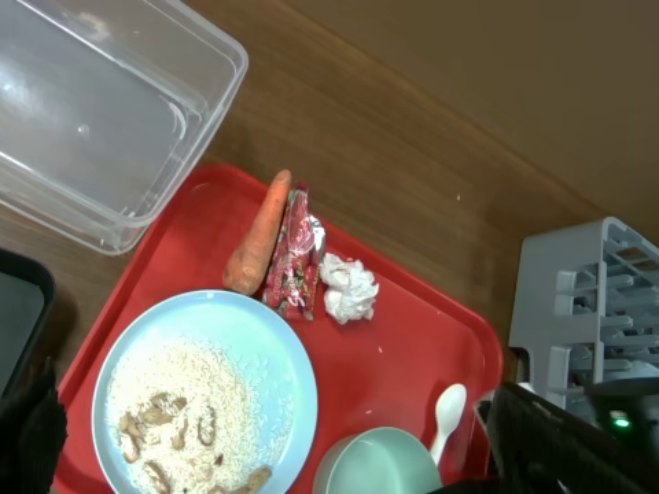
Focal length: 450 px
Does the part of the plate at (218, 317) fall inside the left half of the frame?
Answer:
yes
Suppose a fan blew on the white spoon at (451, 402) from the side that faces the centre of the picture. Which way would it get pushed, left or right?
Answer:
right
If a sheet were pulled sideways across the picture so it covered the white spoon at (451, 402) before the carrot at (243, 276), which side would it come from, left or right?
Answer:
right
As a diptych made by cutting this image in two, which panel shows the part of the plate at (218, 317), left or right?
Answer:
left
